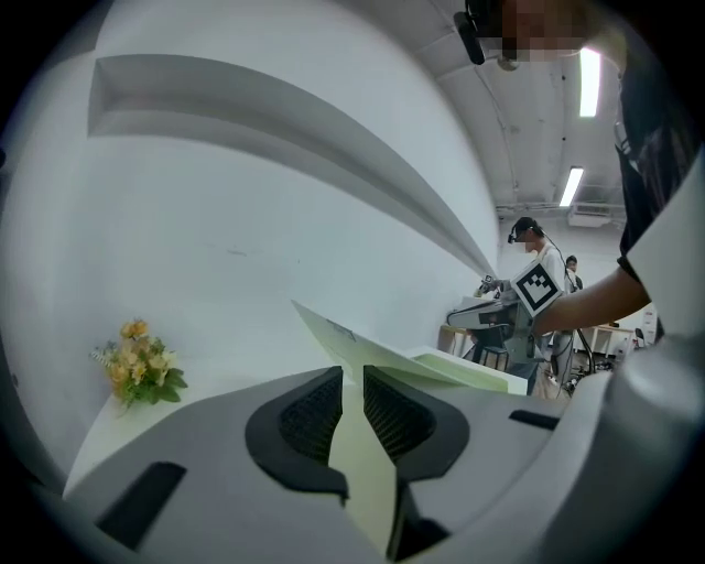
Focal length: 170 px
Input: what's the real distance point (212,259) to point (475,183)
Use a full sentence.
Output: Taking depth into account, point (212,259) and point (475,183) are 81.1 inches apart.
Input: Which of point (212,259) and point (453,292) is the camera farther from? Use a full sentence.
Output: As for point (212,259) and point (453,292), the farther away is point (453,292).
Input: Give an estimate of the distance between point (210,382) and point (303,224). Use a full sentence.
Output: Point (210,382) and point (303,224) sit about 21.3 inches from each other.
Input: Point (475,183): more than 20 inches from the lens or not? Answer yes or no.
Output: Yes
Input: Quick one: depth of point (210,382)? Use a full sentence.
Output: Point (210,382) has a depth from the camera of 13.3 inches.
